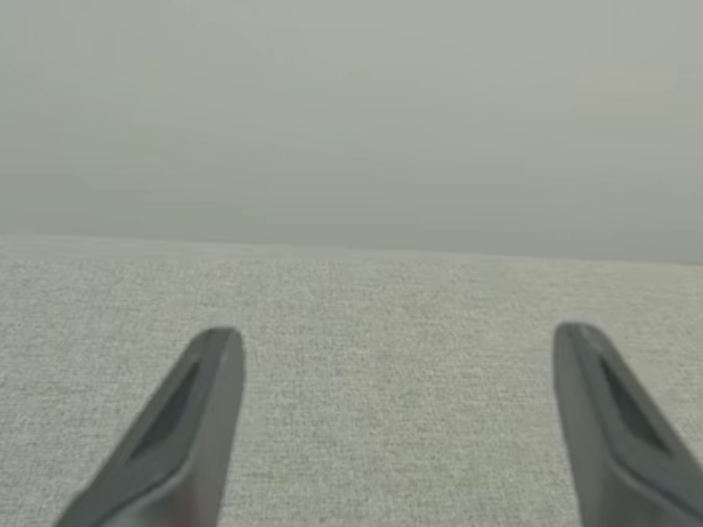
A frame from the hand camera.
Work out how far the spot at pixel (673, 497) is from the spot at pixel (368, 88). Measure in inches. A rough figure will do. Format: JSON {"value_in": 22}
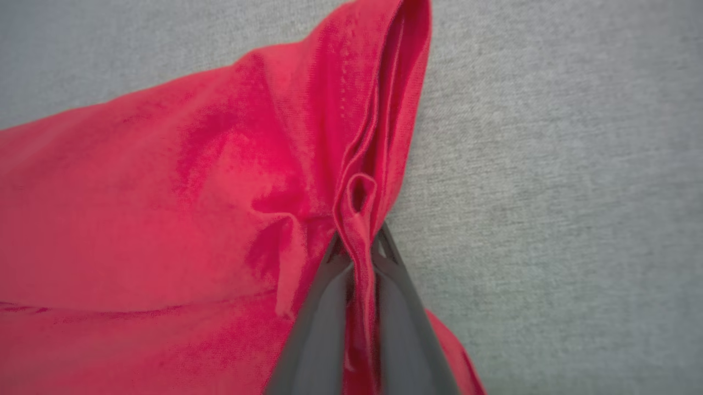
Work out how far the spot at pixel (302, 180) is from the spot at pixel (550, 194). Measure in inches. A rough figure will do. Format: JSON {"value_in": 3}
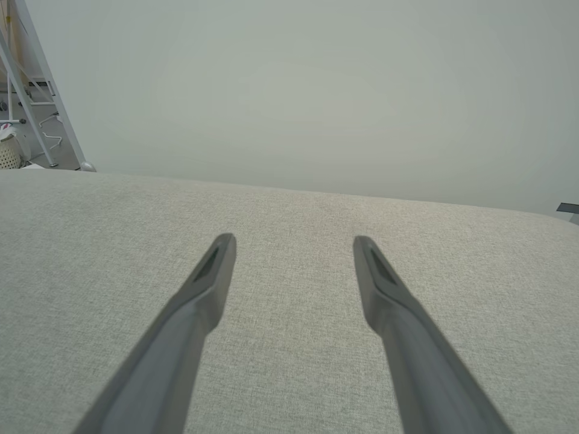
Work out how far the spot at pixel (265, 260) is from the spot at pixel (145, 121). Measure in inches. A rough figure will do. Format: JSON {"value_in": 21}
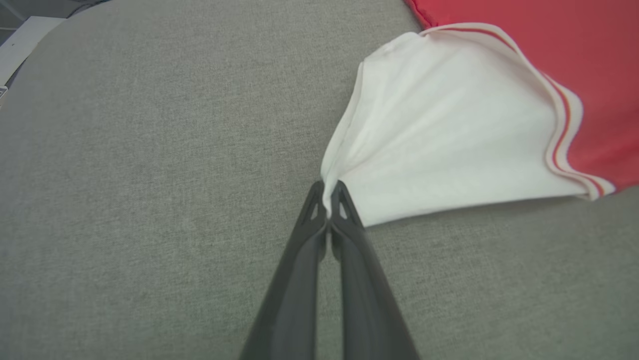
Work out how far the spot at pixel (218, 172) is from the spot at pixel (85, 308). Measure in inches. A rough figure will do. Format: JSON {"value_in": 4}
